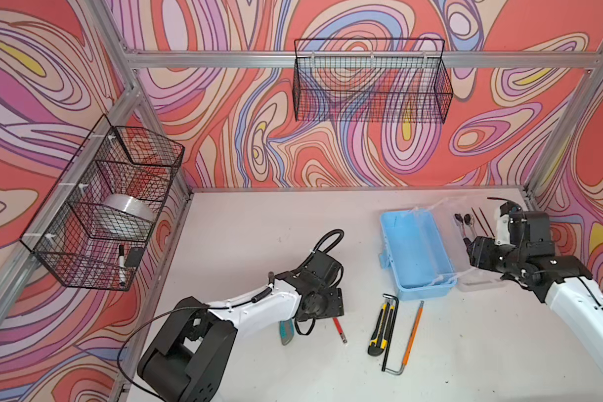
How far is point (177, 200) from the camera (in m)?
1.233
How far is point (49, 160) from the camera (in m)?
0.692
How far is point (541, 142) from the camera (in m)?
1.153
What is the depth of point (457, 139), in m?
1.145
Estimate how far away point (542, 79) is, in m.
0.998
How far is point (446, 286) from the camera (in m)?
0.929
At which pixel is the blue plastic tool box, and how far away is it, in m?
(418, 265), 1.041 m
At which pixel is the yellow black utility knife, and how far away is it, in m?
(379, 340), 0.887 m
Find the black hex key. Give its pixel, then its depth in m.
(395, 311), 0.947 m
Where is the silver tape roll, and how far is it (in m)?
(118, 205), 0.749 m
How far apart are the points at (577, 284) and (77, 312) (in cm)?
92.9
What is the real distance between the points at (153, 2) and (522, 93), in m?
0.973
